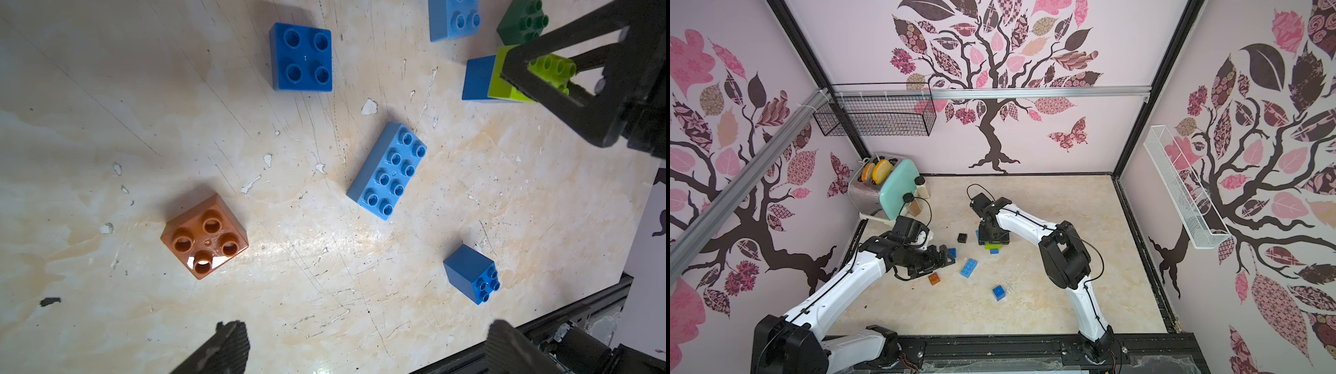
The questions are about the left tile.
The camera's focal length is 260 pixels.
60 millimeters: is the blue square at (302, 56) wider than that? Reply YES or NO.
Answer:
NO.
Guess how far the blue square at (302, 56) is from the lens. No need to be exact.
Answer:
~145 millimeters.
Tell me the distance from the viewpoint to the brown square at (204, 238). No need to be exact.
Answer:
~144 millimeters.
